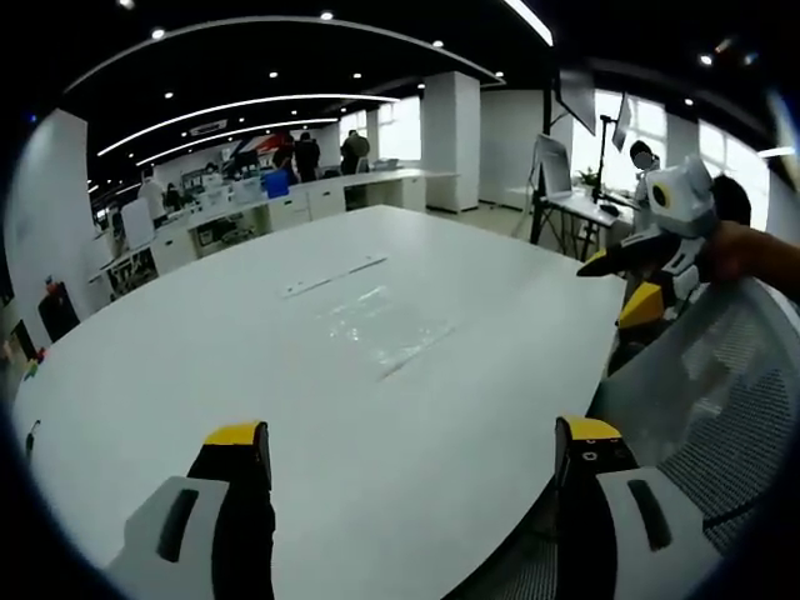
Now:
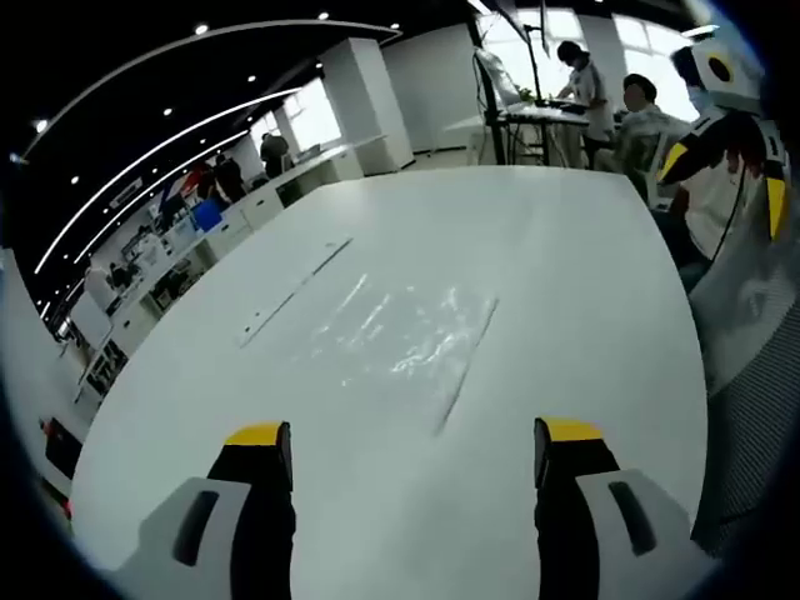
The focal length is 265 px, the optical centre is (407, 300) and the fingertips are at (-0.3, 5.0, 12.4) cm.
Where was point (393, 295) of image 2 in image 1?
[395, 305]
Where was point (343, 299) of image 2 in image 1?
[360, 295]
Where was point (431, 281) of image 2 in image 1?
[424, 306]
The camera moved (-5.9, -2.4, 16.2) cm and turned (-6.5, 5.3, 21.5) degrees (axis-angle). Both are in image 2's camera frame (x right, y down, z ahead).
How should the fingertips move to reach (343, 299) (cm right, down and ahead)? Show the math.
In image 1: (360, 295)
Lens distortion: too large to triangulate
Depth: about 37.2 cm
Right of the camera: about -9.2 cm
Down from the camera: about -0.2 cm
From the fingertips = (right, down, depth) - fingertips = (-9.2, -0.2, 37.2) - (-0.3, 5.0, 12.4) = (-8.9, -5.2, 24.8) cm
Between the fingers? no
